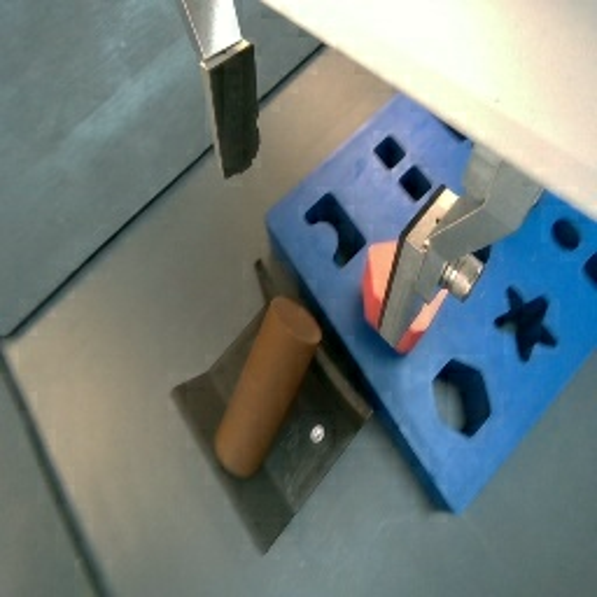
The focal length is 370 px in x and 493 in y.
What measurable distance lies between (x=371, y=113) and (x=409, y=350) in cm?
22.4

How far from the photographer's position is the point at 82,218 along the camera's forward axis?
0.36 metres

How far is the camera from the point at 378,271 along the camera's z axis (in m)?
0.24

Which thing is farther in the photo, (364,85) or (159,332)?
(364,85)

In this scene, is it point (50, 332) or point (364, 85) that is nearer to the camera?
point (50, 332)

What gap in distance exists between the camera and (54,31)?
0.33 meters

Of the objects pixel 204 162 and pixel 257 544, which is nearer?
pixel 257 544

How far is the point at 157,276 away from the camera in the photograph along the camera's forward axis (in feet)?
1.20

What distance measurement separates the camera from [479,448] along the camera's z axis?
0.26m

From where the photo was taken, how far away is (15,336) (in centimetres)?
35.9

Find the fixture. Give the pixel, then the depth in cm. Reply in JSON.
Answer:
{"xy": [271, 439], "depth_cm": 27.5}

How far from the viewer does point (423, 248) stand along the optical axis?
0.11 m

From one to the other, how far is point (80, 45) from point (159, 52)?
7.0cm

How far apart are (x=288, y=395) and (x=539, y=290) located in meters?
0.21

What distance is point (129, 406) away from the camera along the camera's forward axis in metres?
0.33

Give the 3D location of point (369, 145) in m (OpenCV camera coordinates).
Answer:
(0.071, -0.105, 0.332)

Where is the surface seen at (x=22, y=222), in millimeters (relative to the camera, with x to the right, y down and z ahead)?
(-256, -54, 342)

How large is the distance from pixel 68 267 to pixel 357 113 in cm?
32.8
